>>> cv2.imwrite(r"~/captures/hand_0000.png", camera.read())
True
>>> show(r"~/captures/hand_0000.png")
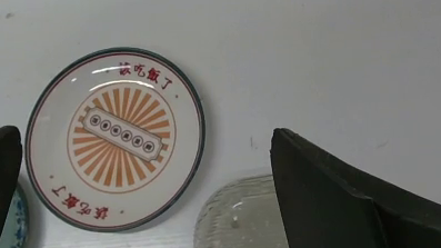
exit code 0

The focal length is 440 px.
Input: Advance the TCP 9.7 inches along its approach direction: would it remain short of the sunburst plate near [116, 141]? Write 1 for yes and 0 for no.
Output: 0
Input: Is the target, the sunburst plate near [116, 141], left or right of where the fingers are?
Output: left
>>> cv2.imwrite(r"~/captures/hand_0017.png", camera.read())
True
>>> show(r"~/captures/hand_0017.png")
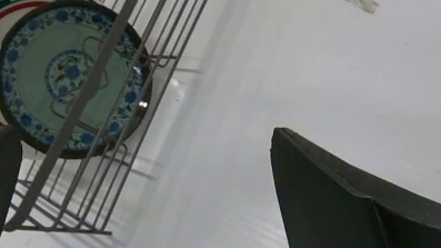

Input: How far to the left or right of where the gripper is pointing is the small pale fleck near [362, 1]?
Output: 6.3 inches right
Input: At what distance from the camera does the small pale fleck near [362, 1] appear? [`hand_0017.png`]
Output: 13.1 inches
